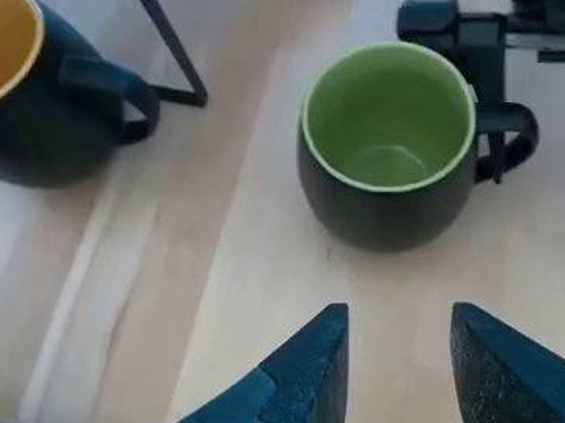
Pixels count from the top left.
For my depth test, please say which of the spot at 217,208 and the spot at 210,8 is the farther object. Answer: The spot at 210,8
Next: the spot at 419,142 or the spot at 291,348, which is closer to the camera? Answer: The spot at 291,348
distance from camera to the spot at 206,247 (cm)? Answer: 34.8 cm
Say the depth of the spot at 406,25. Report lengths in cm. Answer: 27.1 cm
